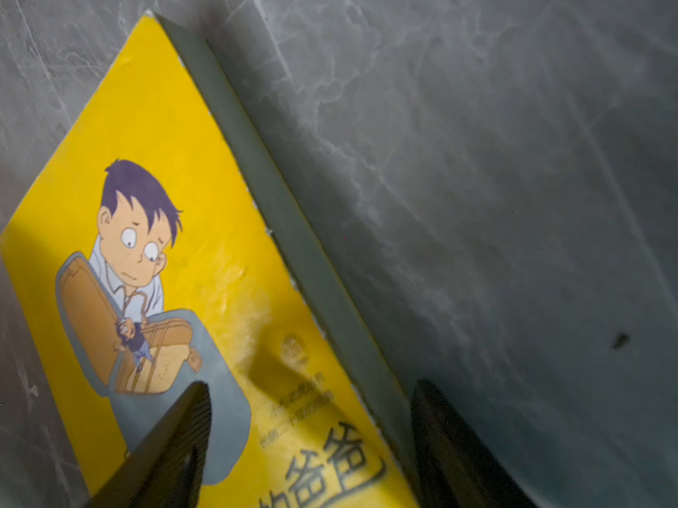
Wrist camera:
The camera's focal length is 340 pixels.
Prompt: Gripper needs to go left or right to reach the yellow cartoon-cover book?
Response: left

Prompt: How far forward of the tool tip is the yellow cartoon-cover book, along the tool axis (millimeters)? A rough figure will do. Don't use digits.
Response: thirty millimetres

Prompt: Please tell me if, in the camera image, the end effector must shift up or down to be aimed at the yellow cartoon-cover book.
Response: up

